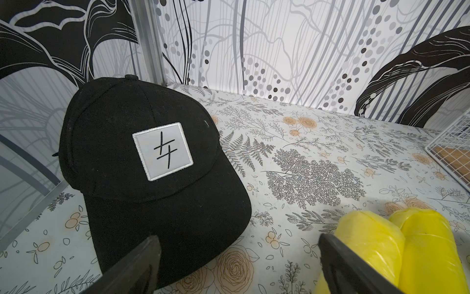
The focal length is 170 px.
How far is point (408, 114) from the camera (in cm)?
42.5
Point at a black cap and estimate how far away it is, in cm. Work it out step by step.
Pixel: (142, 142)
Opposite edges: (109, 77), (191, 272)
Size in the image = sqrt((191 - 109)^2 + (272 - 77)^2) = 212 px
Actual size ≈ 21.5 cm
Depth = focal length * actual size / size in the image = 170 * 21.5 / 212 = 17.2 cm
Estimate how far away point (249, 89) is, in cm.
44.3
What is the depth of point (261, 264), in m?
0.171
